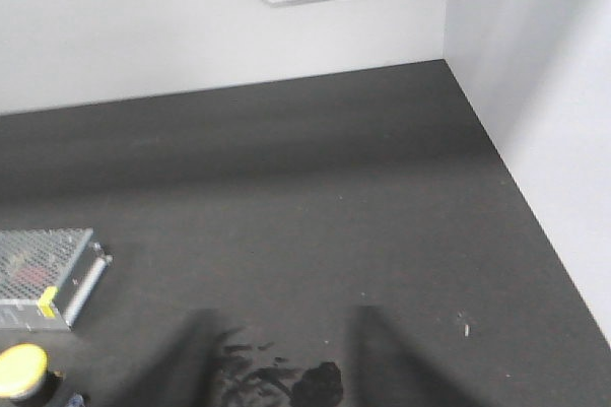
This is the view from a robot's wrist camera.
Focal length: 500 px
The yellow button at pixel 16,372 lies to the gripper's left.
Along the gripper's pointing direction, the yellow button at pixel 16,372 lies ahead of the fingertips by 18.2 cm.
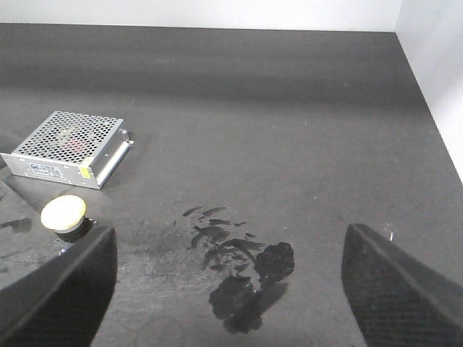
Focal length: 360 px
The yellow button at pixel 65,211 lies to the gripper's left.
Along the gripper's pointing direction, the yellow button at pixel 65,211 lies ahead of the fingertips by 19.5 cm.
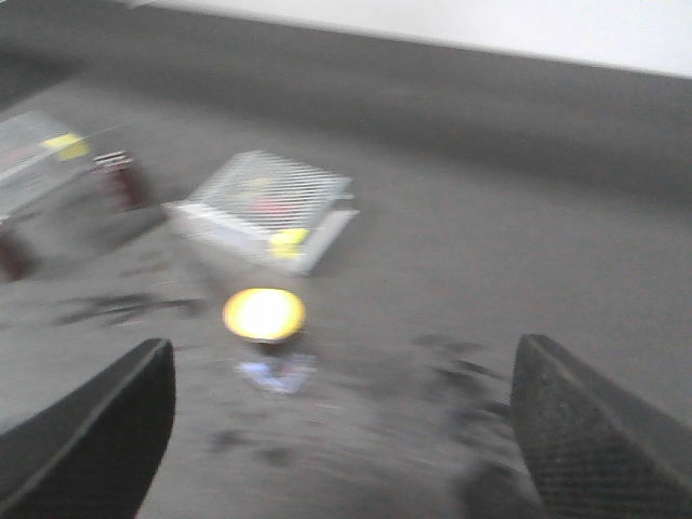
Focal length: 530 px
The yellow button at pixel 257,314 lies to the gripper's left.
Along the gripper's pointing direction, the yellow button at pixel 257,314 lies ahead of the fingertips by 20.3 cm.
